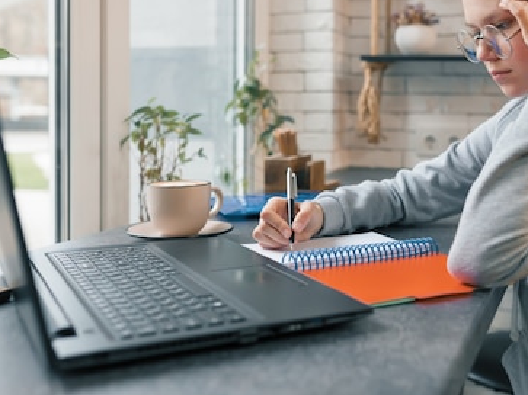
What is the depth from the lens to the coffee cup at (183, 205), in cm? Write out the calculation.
Edge pixels: (145, 203), (221, 203)
Actual size across the view ≈ 12.7 cm
Size in the image = 221 - 145 = 76 px
Focal length ≈ 710 px
Distance = focal length × actual size / size in the image = 710 × 12.7 / 76 = 118.6 cm
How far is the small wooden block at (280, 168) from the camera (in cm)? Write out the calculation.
Edge pixels: (263, 173), (309, 173)
Actual size across the view ≈ 11.3 cm
Size in the image = 309 - 263 = 46 px
Distance = focal length × actual size / size in the image = 710 × 11.3 / 46 = 174.4 cm
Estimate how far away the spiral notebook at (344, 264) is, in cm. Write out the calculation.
Edge pixels: (244, 244), (473, 290)
Actual size across the view ≈ 32.8 cm
Size in the image = √((473 - 244)² + (290 - 244)²) = 234 px
Distance = focal length × actual size / size in the image = 710 × 32.8 / 234 = 99.5 cm
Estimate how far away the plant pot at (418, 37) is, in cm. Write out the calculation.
Edge pixels: (393, 39), (437, 39)
Actual size across the view ≈ 15.4 cm
Size in the image = 437 - 393 = 44 px
Distance = focal length × actual size / size in the image = 710 × 15.4 / 44 = 248.5 cm
